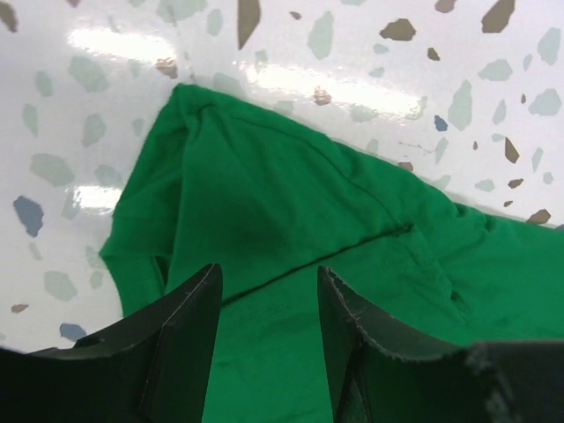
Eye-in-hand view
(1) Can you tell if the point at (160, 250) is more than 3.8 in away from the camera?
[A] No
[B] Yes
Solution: B
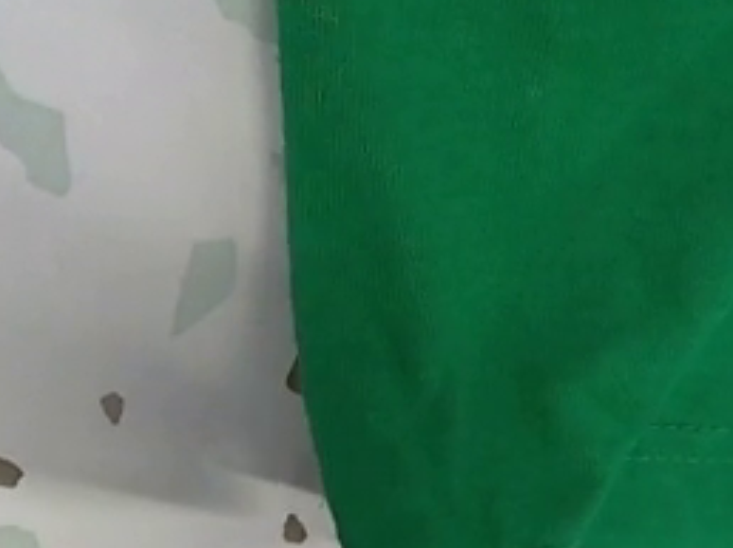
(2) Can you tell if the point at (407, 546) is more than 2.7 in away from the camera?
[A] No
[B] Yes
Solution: B
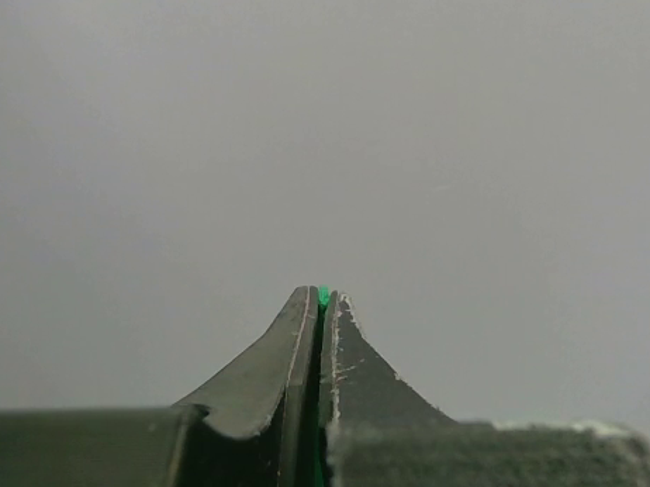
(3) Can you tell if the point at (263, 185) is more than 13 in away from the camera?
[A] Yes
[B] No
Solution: A
